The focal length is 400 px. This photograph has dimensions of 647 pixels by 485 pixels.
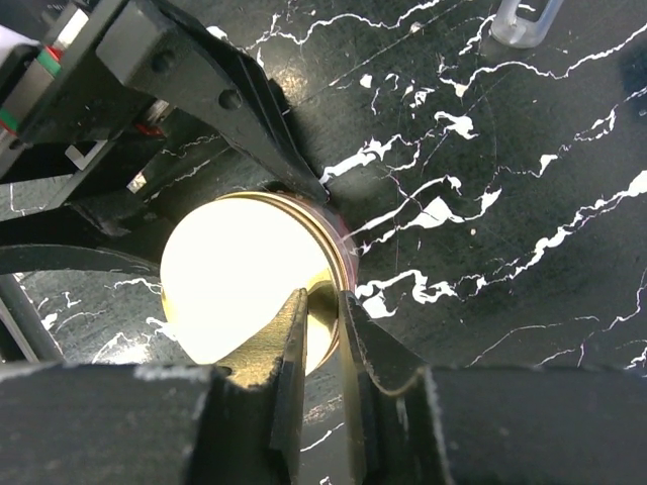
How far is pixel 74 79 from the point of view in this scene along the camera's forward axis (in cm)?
11.6

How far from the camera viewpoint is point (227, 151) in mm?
227

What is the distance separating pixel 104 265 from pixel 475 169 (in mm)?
190

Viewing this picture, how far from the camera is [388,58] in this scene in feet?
0.68

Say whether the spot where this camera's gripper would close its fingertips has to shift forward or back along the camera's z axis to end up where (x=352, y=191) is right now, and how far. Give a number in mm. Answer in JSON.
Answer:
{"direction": "forward", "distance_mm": 71}

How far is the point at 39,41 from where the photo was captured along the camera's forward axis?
11.6 centimetres

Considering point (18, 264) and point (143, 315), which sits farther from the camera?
point (143, 315)

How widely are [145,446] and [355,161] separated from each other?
7.86 inches

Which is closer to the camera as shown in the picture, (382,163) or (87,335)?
(382,163)

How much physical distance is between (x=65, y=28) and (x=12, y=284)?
0.716ft

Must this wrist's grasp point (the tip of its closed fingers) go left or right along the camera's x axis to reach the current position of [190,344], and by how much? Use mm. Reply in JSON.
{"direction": "left", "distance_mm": 58}

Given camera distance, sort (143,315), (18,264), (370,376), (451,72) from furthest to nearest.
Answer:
(143,315) > (451,72) > (18,264) > (370,376)

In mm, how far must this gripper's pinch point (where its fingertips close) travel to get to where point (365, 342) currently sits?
57

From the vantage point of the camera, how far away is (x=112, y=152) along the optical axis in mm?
176

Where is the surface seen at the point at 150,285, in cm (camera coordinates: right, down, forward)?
(-11.1, 2.4, 24.6)

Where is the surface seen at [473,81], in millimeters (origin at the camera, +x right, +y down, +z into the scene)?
(76, -86, 203)

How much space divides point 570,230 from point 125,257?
0.22 metres

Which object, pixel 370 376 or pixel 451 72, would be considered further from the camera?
pixel 451 72

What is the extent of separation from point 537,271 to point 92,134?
219mm

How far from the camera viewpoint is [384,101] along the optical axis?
0.21m

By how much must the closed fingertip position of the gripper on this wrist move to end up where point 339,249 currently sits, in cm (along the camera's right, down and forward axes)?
(0.6, -1.8, 0.9)

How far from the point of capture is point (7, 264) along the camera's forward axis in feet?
0.48

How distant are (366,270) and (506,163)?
0.307 feet

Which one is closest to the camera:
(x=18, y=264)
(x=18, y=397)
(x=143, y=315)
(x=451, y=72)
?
(x=18, y=397)

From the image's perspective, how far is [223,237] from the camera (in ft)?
0.53

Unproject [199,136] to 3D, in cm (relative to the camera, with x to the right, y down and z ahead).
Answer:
(-7.4, -6.4, 22.8)

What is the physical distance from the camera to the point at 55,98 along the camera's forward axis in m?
0.12
